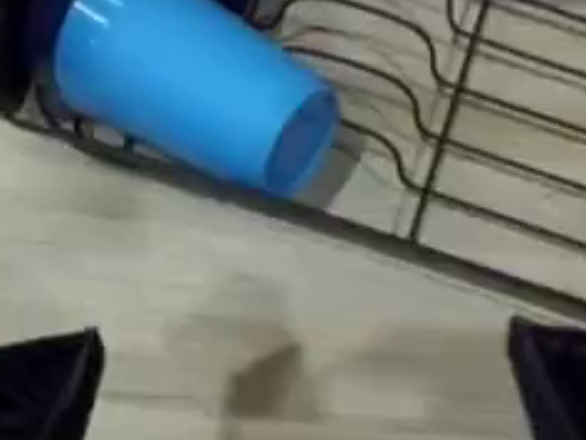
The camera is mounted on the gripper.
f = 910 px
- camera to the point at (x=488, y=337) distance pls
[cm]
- Approximately 44.0 cm.
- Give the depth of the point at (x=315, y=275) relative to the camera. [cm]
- 44.8 cm.
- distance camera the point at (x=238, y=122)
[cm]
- Around 35.2 cm.
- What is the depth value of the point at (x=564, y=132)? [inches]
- 18.1 in from the camera.
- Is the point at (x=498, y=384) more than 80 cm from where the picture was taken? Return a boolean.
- false
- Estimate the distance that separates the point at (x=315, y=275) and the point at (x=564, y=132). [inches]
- About 5.7 in.
